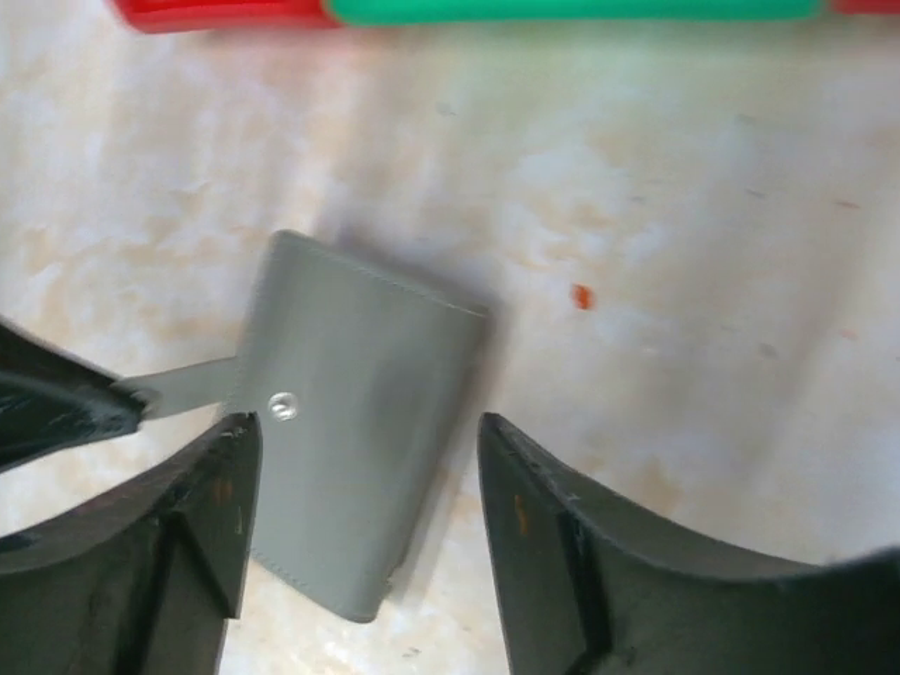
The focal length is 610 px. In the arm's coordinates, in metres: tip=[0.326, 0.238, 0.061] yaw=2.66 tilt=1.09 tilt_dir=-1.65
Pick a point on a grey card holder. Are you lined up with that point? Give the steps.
Grey card holder: at (362, 341)
Where the gripper would land if lowered vertically: (445, 420)
Offset right in the picture ≈ -0.022 m
Offset up in the picture ≈ 0.023 m
Picture right, in the arm's axes = (cos(yaw), sin(yaw)) = (cos(2.66), sin(2.66)) = (-0.886, 0.463)
Picture up, in the arm's axes = (-sin(yaw), cos(yaw)) = (-0.463, -0.886)
Move = offset right × picture right + offset up × picture up = -0.022 × (-0.886, 0.463) + 0.023 × (-0.463, -0.886) = (0.009, -0.031) m
Goal = tip + move = (0.326, 0.238) + (0.009, -0.031) = (0.335, 0.207) m
Length of the move = √(0.009² + (-0.031)²) = 0.032 m
Lined up (within 0.02 m)? 0.032 ≥ 0.02, so no
